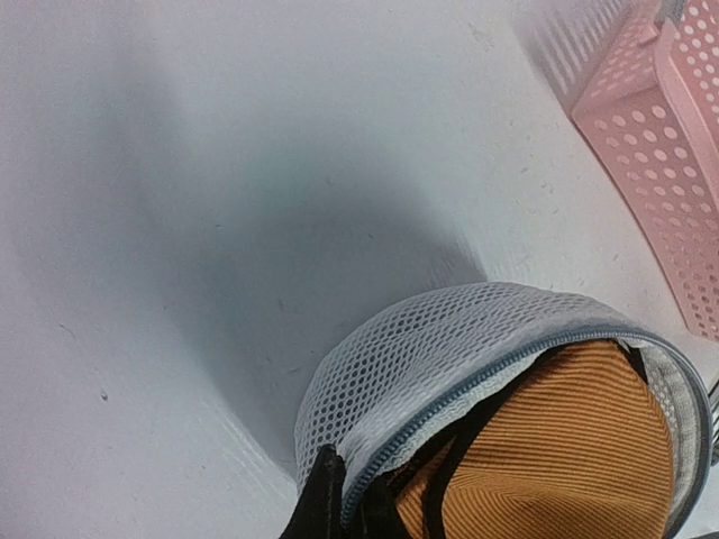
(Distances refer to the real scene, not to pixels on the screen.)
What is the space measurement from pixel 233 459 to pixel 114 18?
250 millimetres

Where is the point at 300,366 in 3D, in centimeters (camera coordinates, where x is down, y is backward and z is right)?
(5.2, -18.7, -2.5)

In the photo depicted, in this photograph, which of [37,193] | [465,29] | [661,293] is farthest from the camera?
[661,293]

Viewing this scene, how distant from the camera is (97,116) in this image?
0.511 ft

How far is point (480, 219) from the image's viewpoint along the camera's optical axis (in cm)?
20.5

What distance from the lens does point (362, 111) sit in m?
0.186

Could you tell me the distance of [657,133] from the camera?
16.2 cm

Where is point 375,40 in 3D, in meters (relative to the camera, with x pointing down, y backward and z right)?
(-0.121, -0.185, 0.014)

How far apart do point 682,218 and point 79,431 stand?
1.302 feet

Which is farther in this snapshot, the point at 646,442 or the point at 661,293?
the point at 661,293

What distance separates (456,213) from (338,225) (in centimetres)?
6.5

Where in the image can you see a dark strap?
(447, 477)

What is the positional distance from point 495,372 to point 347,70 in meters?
0.168

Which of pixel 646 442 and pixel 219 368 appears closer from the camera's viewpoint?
pixel 646 442

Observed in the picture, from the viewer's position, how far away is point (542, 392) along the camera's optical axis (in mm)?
110

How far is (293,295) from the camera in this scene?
0.606 ft

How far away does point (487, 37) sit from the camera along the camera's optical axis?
7.87 inches

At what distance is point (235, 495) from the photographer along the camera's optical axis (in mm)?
184
